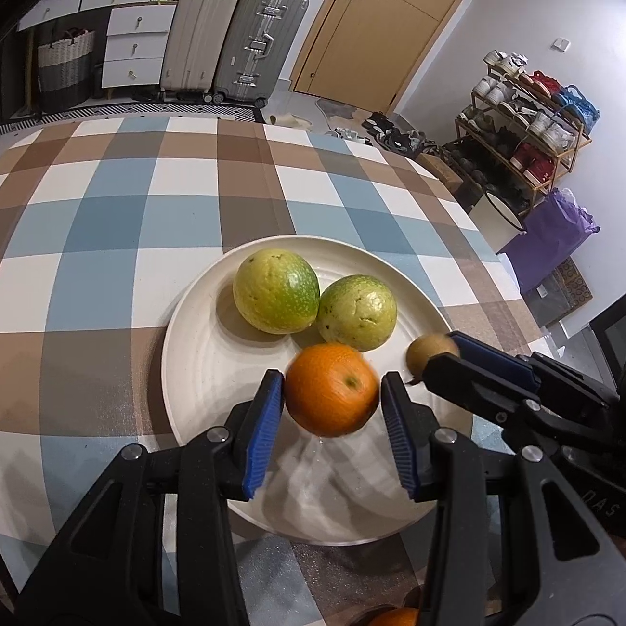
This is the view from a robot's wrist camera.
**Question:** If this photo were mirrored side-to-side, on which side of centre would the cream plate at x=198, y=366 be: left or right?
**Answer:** right

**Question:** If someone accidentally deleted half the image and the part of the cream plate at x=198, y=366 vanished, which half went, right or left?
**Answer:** left

